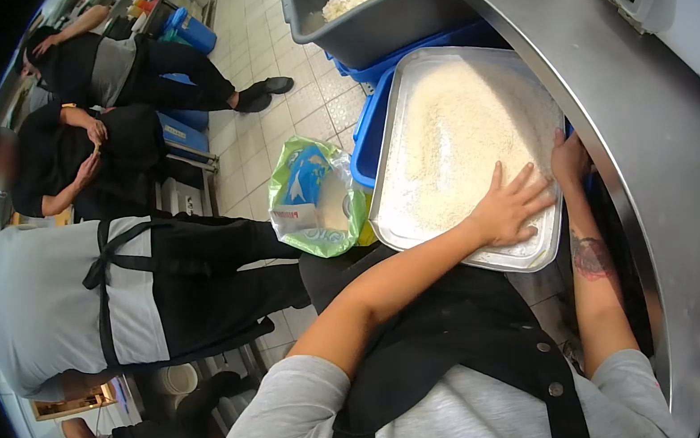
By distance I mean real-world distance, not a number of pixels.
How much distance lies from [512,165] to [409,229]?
0.746 ft

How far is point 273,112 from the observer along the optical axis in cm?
155.9

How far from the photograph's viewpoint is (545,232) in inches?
15.74

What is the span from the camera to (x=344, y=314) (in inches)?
10.92

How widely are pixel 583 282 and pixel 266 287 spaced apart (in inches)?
32.55

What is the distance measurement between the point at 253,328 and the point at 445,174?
697 millimetres

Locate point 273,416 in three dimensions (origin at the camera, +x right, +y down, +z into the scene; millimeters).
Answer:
(-65, 144, 164)

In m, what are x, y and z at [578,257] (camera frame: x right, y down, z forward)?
(0.325, 0.049, 0.295)

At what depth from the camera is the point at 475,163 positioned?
18.18 inches

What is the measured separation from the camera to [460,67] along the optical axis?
48.7 centimetres

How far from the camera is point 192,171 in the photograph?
156.9cm

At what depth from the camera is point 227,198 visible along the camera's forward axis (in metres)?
1.607

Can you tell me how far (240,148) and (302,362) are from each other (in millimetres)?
1686

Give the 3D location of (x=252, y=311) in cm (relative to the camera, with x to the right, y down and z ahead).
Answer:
(-30.5, 27.1, 76.8)

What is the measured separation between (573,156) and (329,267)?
0.557 m

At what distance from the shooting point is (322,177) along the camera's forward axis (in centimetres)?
98.2

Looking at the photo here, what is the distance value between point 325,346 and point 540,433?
20.8cm

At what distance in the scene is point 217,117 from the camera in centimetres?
184.4
